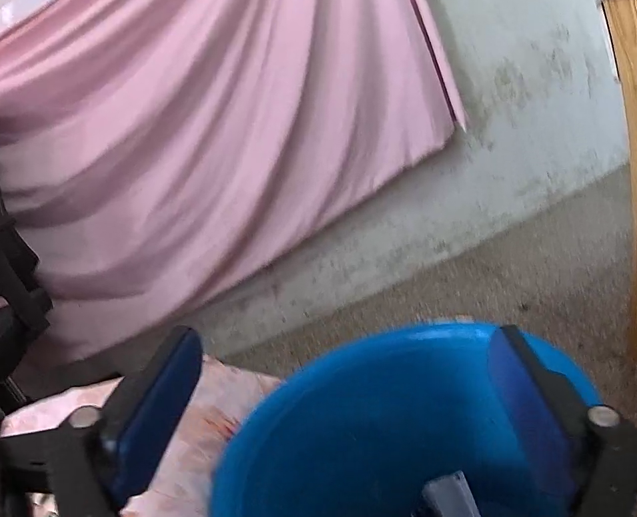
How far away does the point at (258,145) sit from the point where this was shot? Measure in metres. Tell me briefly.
Roughly 0.994 metres from the viewpoint.
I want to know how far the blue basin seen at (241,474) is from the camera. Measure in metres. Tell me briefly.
Close to 0.271 metres.
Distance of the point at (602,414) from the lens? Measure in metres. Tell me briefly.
It's 0.067 metres away.
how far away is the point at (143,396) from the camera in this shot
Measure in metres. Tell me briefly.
I'd estimate 0.081 metres.
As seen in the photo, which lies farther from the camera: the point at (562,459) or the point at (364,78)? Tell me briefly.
The point at (364,78), by depth.
